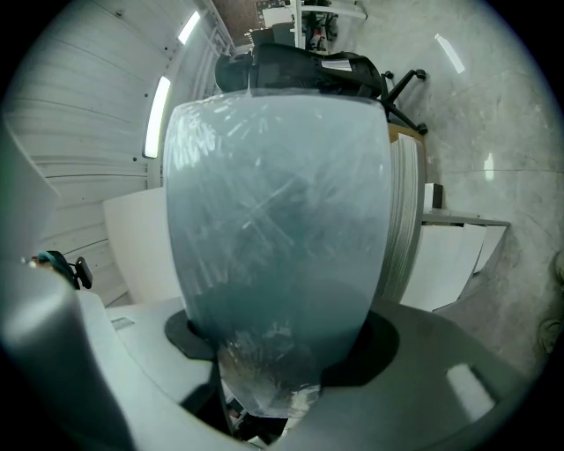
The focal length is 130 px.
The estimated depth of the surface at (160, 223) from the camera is 650 mm.
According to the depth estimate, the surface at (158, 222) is 651 mm from the camera.
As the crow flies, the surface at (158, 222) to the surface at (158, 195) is 162 mm.
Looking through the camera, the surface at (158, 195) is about 618 mm away.
